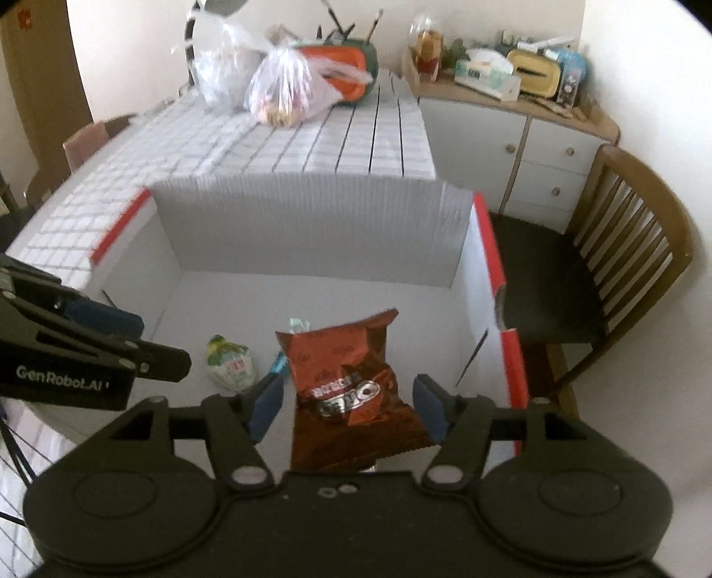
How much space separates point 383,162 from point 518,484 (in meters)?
0.46

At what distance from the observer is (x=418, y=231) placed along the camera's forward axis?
252 mm

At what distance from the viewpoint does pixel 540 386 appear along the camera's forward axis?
0.94 meters

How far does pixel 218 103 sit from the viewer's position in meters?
0.62

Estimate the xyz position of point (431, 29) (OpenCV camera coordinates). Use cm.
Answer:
(20.8, -69.0, 60.3)

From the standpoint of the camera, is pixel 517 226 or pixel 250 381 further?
pixel 517 226

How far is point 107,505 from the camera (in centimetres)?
3.8

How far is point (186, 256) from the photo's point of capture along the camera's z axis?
300 millimetres

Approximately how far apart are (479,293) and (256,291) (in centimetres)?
19.6

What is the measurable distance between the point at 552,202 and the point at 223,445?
1024mm

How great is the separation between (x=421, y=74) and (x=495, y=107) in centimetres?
21.2

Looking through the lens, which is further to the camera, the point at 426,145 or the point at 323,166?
the point at 426,145

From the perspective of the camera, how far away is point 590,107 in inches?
26.36

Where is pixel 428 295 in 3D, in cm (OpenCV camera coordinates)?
(7.1, -0.6, 28.9)

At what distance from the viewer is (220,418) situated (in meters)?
0.08

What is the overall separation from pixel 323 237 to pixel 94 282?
0.611ft

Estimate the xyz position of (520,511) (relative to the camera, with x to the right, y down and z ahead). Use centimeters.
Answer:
(2.9, 3.5, 4.3)

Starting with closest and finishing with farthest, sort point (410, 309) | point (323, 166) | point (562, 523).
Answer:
point (562, 523)
point (410, 309)
point (323, 166)

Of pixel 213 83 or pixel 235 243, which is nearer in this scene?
pixel 235 243

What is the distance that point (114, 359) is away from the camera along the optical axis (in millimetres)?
98

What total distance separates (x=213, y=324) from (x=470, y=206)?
0.23 meters

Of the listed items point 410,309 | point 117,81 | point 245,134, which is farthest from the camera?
point 117,81

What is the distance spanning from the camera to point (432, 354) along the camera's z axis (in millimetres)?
255
